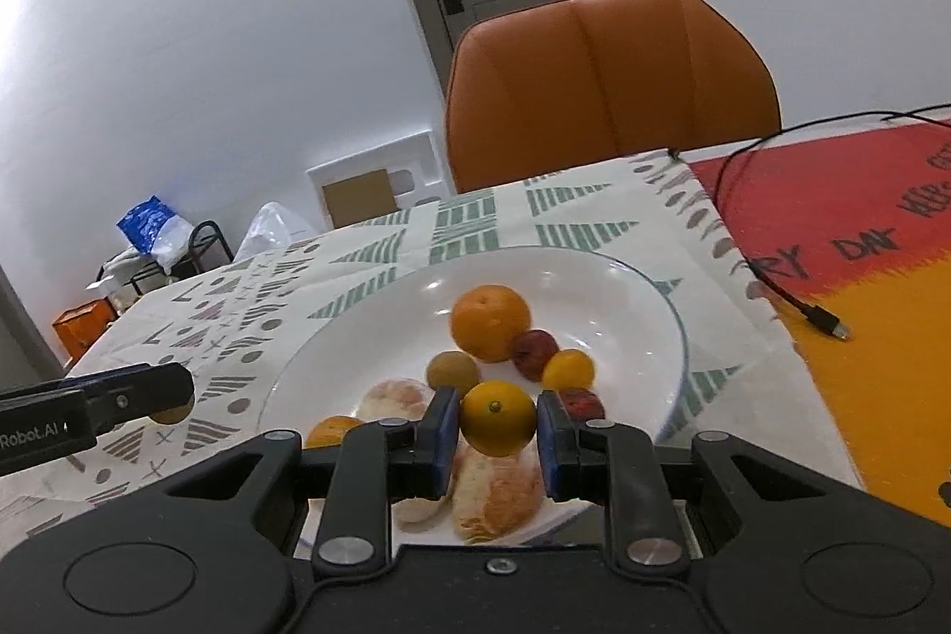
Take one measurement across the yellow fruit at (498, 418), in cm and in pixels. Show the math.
Physical size ≈ 2.0 cm
Endpoints: (498, 381), (498, 458)
Size in pixels = 458 - 381 = 77 px
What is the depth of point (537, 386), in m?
0.261
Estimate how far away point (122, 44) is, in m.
1.489
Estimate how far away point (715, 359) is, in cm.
24.1
